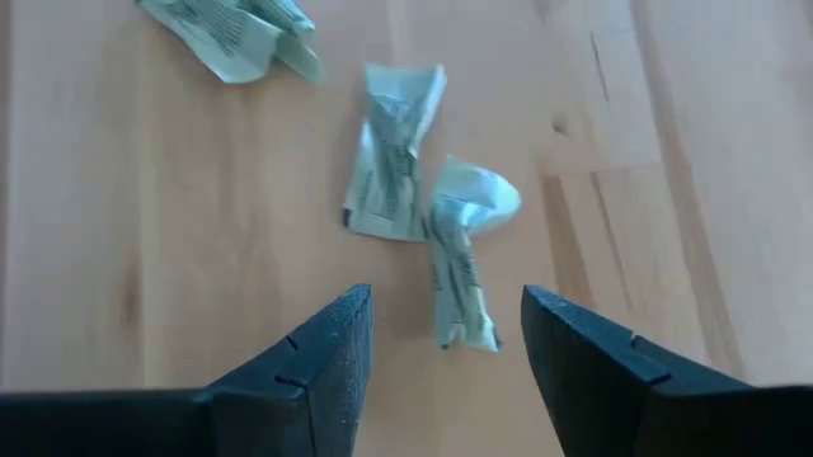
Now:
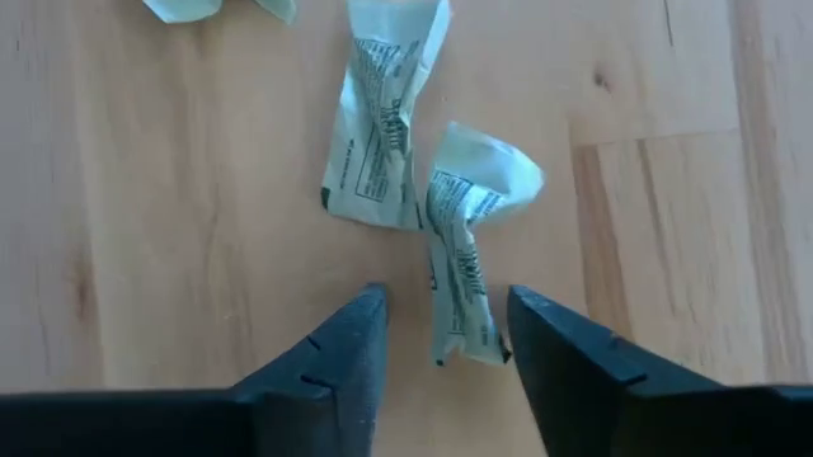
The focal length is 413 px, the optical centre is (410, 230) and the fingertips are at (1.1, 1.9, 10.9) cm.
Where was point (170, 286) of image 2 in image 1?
[209, 294]
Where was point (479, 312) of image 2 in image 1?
[475, 303]
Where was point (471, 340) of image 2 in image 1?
[470, 328]
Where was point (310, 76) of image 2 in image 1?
[335, 125]
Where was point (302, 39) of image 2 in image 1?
[329, 98]
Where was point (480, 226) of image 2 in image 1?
[475, 233]
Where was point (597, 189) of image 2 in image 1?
[562, 210]
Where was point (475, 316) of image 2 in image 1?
[472, 306]
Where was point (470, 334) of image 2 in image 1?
[469, 323]
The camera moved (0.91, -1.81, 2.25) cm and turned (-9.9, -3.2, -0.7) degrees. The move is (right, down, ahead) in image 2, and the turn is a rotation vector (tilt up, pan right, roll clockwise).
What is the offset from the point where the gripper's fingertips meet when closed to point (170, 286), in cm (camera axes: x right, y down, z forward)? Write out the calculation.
Match in image 1: (209, 294)
Lens distortion: small
With the camera's turn undone = (209, 294) rotated by (9.9, 3.2, 0.7) degrees = (239, 219)
Parallax in x = 239 - 170 = 69 px
Pixels from centre = 239 - 410 = -171 px
Depth = (focal length * move right - pixels from centre * move ahead) / parallax = (413 * 0.91 - (-171) * 2.25) / 69 = (375.83 - (-384.75)) / 69 = 760.58 / 69 = 11.0 cm
Right of the camera = (x - centre x) * depth / focal length = (170 - 410) * 11.0 / 413 = -6.4 cm
Down from the camera = (y - centre y) * depth / focal length = (286 - 230) * 11.0 / 413 = 1.5 cm
From the fingertips = (right, down, depth) - fingertips = (-6.4, 1.5, 11.0) - (1.1, 1.9, 10.9) = (-7.5, -0.4, 0.1) cm
Would the fingertips close on that exact spot? no
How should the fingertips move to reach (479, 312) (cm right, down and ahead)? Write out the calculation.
Match in image 1: (475, 303)
Lens distortion: small
With the camera's turn undone = (475, 303) rotated by (9.9, 3.2, 0.7) degrees = (497, 232)
Parallax in y = 232 - 312 = -80 px
Pixels from centre = 232 - 230 = 2 px
Depth = (focal length * move down - pixels from centre * move ahead) / parallax = (413 * (-1.81) - 2 * 2.25) / (-80) = (-747.53 - 4.5) / (-80) = -752.03 / (-80) = 9.4 cm
Right of the camera = (x - centre x) * depth / focal length = (479 - 410) * 9.4 / 413 = 1.6 cm
Down from the camera = (y - centre y) * depth / focal length = (312 - 230) * 9.4 / 413 = 1.9 cm
From the fingertips = (right, down, depth) - fingertips = (1.6, 1.9, 9.4) - (1.1, 1.9, 10.9) = (0.5, 0.0, -1.5) cm
Would the fingertips close on that exact spot? yes
